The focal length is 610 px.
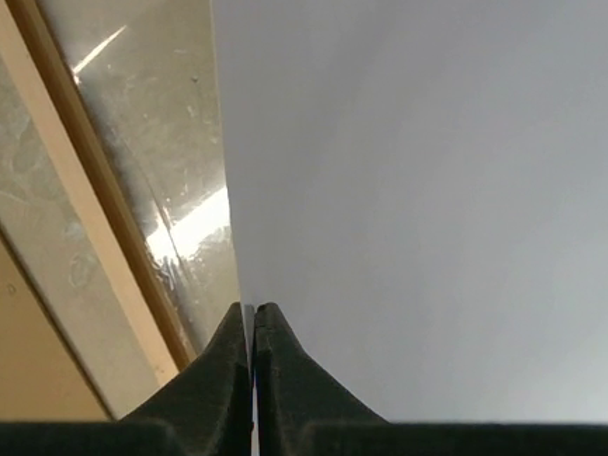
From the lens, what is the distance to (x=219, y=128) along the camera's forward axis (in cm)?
27.0

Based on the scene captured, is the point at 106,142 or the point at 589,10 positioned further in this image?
the point at 106,142

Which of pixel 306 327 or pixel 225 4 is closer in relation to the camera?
pixel 225 4

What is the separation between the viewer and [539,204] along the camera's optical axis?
0.21m

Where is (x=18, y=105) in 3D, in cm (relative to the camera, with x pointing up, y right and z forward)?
(6.0, -14.0, 29.1)

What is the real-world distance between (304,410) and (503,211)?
154 mm

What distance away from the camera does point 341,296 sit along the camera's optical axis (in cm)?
23.7

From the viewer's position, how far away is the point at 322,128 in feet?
0.72

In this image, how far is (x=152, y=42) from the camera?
265 mm

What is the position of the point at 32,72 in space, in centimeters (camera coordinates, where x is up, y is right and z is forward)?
(6.8, -11.9, 26.2)

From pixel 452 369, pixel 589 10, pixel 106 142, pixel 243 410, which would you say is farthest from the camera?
pixel 106 142

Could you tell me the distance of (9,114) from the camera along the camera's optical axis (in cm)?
29.4

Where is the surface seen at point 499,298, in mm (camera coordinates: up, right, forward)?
(-26, 71, 227)

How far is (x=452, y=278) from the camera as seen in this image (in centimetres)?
22.7

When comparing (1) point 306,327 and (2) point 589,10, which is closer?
(2) point 589,10

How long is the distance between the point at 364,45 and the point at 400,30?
1.3 centimetres

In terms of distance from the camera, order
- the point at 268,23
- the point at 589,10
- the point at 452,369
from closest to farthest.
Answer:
the point at 589,10 < the point at 268,23 < the point at 452,369

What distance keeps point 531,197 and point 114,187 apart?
183mm

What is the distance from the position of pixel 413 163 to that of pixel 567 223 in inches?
2.20

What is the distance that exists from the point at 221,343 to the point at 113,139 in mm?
197

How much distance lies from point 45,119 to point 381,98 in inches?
6.00

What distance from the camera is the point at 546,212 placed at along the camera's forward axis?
0.701 ft

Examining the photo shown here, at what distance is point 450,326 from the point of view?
234 mm
